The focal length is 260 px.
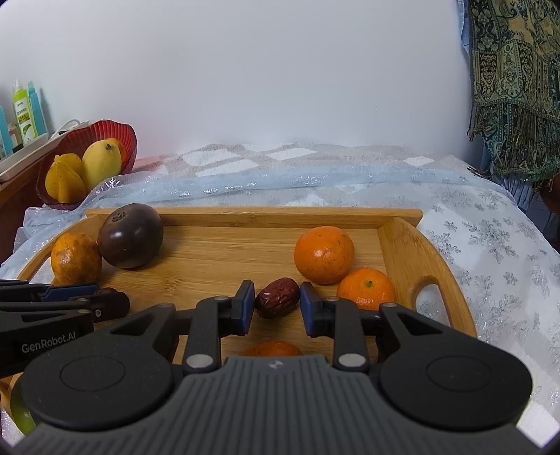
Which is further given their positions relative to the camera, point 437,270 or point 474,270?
point 474,270

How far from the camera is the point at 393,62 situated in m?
0.426

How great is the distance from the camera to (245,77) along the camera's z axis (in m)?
0.482

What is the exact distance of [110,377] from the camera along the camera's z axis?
0.142 feet

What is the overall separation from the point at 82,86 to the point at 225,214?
25.12 inches

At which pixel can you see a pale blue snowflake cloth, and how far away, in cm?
[490, 245], 20.8 cm

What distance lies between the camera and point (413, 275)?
0.162m

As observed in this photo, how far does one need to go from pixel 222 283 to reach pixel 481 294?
215 mm

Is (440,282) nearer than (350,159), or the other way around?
(440,282)

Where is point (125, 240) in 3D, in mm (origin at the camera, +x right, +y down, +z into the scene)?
(-124, 14, 190)

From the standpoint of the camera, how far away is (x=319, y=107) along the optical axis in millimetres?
506

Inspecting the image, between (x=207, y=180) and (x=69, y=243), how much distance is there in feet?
0.668

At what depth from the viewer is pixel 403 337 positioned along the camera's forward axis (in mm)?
64

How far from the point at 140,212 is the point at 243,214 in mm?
94

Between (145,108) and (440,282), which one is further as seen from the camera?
(145,108)

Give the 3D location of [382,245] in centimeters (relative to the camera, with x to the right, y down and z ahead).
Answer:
(9.0, 2.0, 20.9)

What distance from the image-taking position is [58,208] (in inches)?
12.49

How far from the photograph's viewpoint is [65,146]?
392 millimetres
